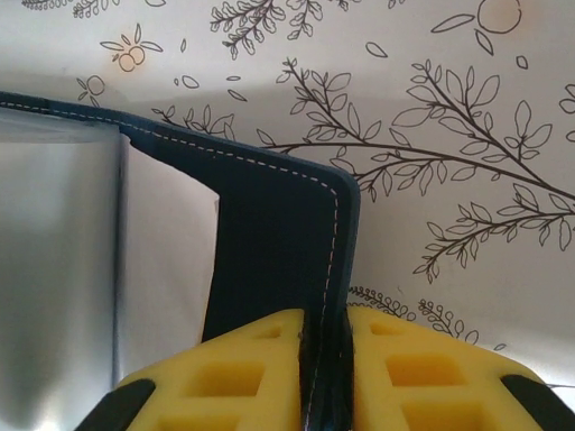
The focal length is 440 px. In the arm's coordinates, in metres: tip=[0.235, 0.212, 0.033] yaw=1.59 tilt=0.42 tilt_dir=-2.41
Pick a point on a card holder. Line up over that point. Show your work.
Card holder: pixel (278, 229)
Spot straight below the gripper: (330, 320)
Offset right in the picture ≈ -0.014 m
Offset up in the picture ≈ 0.018 m
Picture right, in the arm's axes = (cos(yaw), sin(yaw)) = (cos(1.59), sin(1.59)) = (-0.019, 1.000)
Picture up, in the arm's axes = (-sin(yaw), cos(yaw)) = (-1.000, -0.019)
Move = offset right · picture right + offset up · picture up = -0.014 · (-0.019, 1.000) + 0.018 · (-1.000, -0.019) = (-0.018, -0.014) m
Goal = tip + move = (0.235, 0.212) + (-0.018, -0.014) = (0.217, 0.198) m
Distance to move = √((-0.018)² + (-0.014)²) = 0.023 m
Lined up before moving (within 0.02 m)? 0.023 ≥ 0.02, so no
